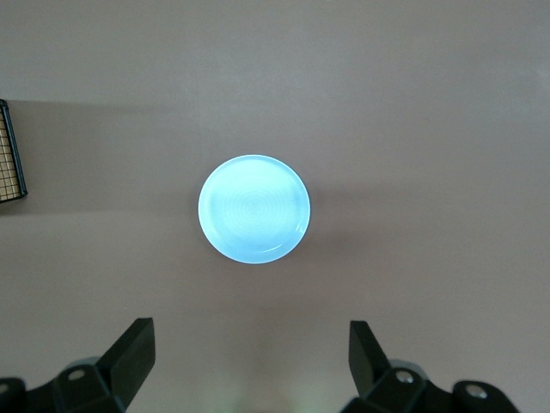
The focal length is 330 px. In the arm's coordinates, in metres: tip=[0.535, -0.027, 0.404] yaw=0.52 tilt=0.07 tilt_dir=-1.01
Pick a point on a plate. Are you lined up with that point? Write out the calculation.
Plate: at (254, 208)
Spot straight below the gripper: (267, 198)
Error right in the image ≈ -0.022 m
Error up in the image ≈ -0.017 m
Image right, in the arm's axes = (cos(yaw), sin(yaw)) = (cos(0.52), sin(0.52)) = (0.868, 0.497)
Image up, in the arm's axes = (-sin(yaw), cos(yaw)) = (-0.497, 0.868)
Move = error right × image right + error up × image up = -0.022 × (0.868, 0.497) + (-0.017) × (-0.497, 0.868) = (-0.011, -0.026) m
Goal = tip + move = (0.535, -0.027) + (-0.011, -0.026) = (0.524, -0.053) m
Distance to move = √((-0.011)² + (-0.026)²) = 0.028 m
Lined up (within 0.02 m)? 0.028 ≥ 0.02, so no
